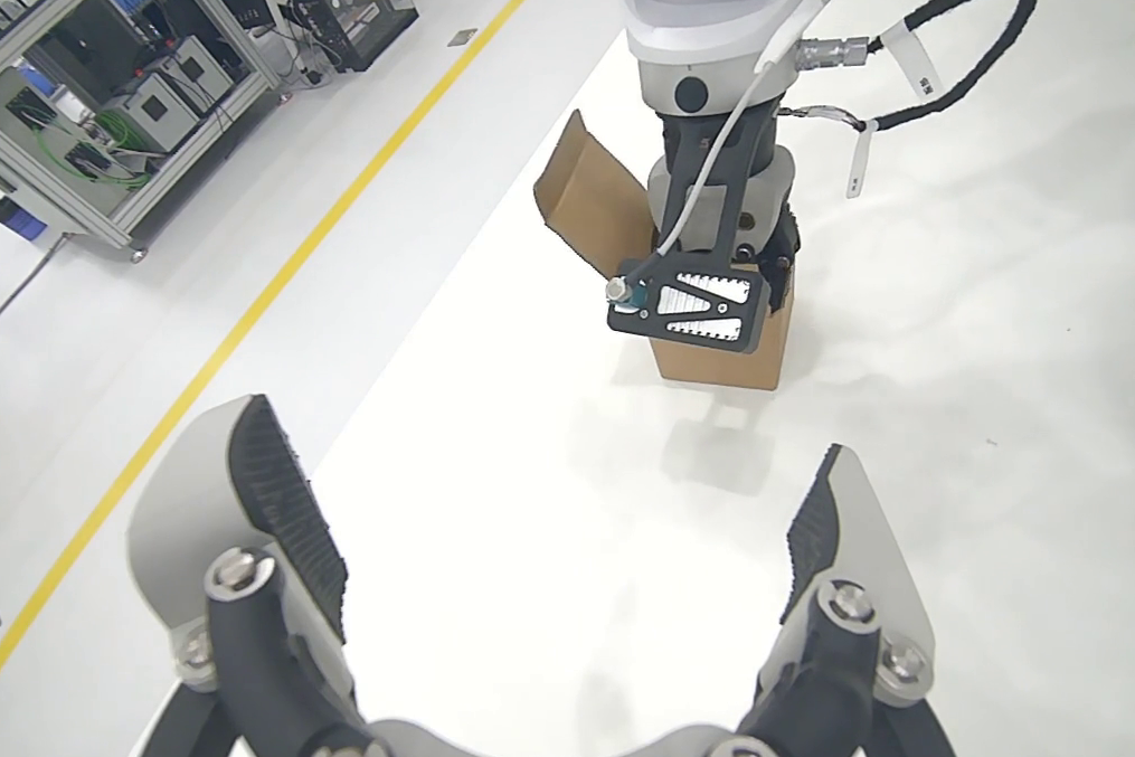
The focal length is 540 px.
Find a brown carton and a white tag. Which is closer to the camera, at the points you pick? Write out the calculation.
Brown carton: at (612, 199), depth ≈ 32.1 cm
White tag: at (900, 39), depth ≈ 21.3 cm
Depths: 21.3 < 32.1
Closer to the camera: white tag
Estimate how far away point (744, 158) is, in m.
0.243
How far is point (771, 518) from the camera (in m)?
0.329
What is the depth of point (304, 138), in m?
2.385
